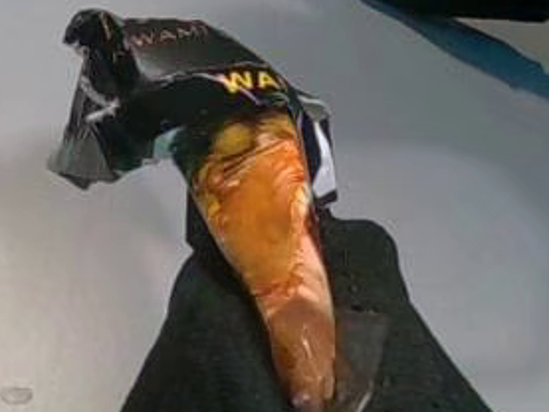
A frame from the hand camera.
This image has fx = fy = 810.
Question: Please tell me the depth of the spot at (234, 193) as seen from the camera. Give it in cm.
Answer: 7.2 cm

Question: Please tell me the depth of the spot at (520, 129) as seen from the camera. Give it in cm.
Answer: 23.5 cm

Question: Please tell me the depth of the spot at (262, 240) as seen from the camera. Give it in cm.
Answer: 6.9 cm

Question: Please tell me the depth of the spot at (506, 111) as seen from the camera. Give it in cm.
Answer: 23.9 cm

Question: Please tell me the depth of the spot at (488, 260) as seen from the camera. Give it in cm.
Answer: 20.3 cm

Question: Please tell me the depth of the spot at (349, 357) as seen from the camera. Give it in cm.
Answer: 7.0 cm

